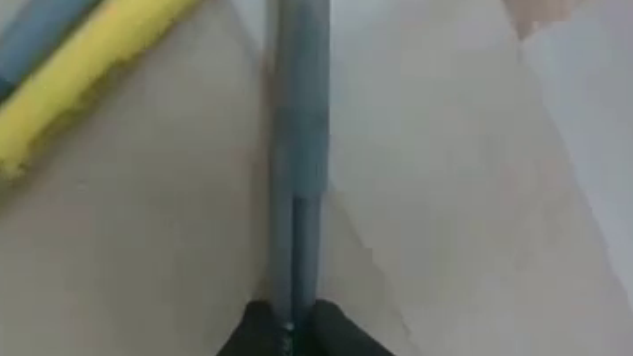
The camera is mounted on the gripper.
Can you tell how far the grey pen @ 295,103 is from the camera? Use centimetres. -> 9.5
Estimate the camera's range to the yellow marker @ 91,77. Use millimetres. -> 84
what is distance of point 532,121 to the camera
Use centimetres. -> 10.9
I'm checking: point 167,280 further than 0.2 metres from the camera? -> no
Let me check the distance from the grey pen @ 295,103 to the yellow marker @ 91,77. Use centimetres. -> 3.2
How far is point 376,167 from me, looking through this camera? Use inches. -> 4.0
